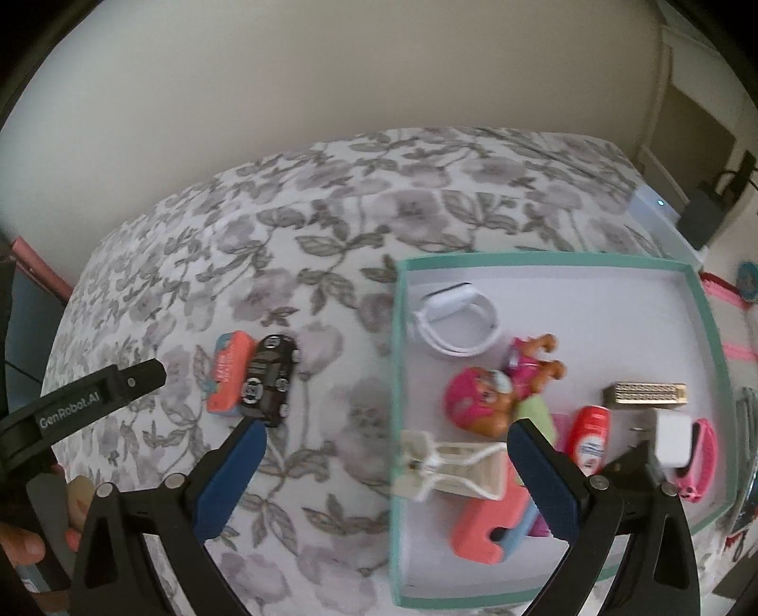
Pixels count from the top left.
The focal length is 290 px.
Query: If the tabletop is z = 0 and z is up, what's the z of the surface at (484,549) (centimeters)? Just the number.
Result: 2.4
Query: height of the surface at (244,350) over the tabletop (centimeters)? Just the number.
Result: 1.6
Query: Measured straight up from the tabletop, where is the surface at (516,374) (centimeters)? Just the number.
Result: 2.9
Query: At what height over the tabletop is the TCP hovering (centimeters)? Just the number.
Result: 6.3
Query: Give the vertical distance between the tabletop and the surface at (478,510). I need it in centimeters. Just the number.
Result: 2.6
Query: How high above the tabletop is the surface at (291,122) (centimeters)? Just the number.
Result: 3.7
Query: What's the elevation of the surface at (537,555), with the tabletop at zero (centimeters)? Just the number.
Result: 0.0
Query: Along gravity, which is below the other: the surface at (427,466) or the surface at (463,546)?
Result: surface at (463,546)
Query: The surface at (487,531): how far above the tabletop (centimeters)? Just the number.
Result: 2.5
